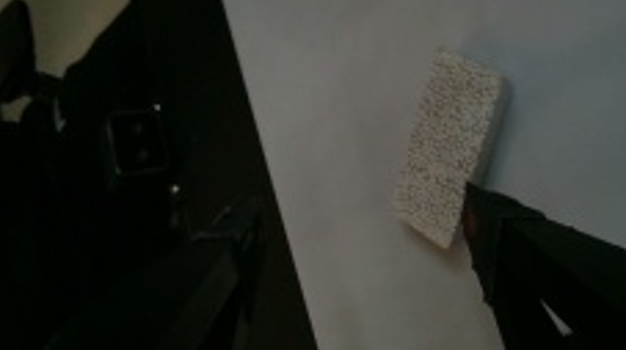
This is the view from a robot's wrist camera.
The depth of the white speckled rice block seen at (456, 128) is 22.2 cm.
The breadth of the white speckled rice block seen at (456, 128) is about 3.9 cm.
